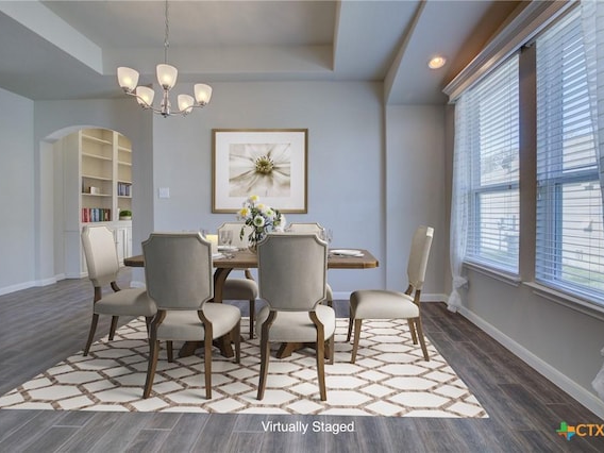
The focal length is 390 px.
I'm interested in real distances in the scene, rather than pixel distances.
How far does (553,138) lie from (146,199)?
474 cm

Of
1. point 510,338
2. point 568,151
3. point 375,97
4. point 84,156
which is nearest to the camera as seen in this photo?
point 568,151

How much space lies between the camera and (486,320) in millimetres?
3519

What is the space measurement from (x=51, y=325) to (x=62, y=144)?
12.0ft

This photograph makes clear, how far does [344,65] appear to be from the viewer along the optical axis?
4451mm

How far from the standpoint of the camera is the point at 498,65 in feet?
10.5

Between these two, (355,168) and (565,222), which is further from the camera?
(355,168)

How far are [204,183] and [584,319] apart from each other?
4100 mm

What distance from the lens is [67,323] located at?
3797 mm

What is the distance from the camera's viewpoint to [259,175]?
16.2 feet

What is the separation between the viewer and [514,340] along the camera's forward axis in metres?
2.98

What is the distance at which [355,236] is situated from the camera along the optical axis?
16.1ft

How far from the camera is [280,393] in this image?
7.51 ft

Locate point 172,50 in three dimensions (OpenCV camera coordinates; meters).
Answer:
(-1.54, -2.09, 4.70)

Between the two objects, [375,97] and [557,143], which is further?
[375,97]

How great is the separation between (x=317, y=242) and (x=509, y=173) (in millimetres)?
2034

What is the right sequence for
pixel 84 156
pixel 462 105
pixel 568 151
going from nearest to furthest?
pixel 568 151 < pixel 462 105 < pixel 84 156

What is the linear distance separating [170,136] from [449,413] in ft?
14.2

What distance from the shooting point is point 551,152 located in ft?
8.58

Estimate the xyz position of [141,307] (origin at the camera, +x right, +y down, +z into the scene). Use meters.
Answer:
(-1.10, 0.56, 2.72)

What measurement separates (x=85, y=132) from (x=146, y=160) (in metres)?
2.25

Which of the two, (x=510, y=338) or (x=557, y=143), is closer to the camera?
(x=557, y=143)

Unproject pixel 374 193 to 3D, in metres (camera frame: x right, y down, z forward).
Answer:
(0.91, -0.42, 4.91)
